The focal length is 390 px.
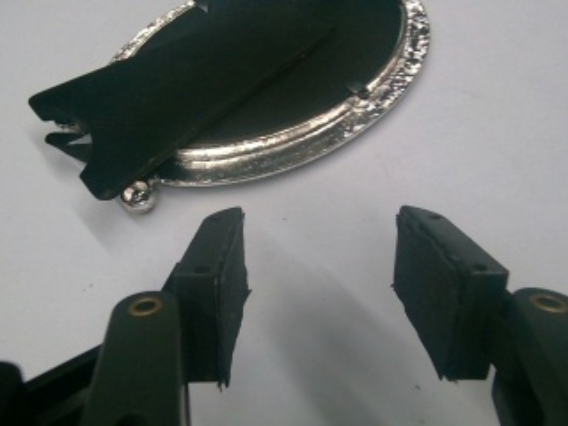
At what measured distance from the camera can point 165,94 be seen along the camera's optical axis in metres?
0.156

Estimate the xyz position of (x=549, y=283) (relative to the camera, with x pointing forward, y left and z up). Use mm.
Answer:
(125, -87, -23)

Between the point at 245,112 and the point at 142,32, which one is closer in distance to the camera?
the point at 245,112

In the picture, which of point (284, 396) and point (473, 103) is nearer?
point (284, 396)

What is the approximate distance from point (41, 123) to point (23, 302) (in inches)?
3.39

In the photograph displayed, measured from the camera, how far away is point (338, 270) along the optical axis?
0.428 feet

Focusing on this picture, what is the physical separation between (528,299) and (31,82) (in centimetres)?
22.1

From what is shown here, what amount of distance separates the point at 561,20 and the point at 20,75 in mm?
277

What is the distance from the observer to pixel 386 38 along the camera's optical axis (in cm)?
17.7

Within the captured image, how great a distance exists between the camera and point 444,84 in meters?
0.175

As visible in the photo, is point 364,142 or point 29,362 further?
point 364,142

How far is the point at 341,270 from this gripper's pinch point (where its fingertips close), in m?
0.024

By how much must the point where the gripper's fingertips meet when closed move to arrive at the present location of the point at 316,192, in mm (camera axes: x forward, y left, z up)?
(35, -3, 14)

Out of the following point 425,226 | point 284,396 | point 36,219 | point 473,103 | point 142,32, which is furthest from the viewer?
point 142,32

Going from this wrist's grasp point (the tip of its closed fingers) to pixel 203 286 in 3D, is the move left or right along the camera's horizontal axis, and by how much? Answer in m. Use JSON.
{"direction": "left", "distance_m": 0.024}

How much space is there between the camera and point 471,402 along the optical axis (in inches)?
4.26

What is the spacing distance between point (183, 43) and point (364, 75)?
82 millimetres

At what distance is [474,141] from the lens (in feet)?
0.516

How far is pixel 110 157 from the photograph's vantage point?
0.138 m

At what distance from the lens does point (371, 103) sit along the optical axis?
6.36 inches

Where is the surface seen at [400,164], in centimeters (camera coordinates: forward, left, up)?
(15.2, -4.6, 1.9)

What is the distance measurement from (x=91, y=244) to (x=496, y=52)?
20.0cm

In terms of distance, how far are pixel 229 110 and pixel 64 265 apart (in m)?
0.084

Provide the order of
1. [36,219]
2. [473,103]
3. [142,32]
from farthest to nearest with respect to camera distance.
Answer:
[142,32] > [473,103] > [36,219]

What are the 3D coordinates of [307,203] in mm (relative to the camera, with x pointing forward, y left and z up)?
(145, -9, 4)

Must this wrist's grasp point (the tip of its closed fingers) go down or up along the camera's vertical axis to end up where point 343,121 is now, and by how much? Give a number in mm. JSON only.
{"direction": "up", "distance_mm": 43}

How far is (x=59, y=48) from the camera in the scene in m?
0.202
